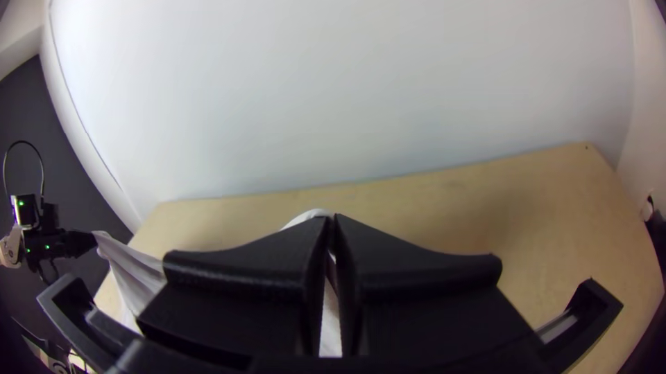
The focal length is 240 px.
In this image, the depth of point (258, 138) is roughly 44.8 centimeters.
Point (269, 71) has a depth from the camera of 36.5 centimeters.
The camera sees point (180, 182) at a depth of 58.9 centimeters.
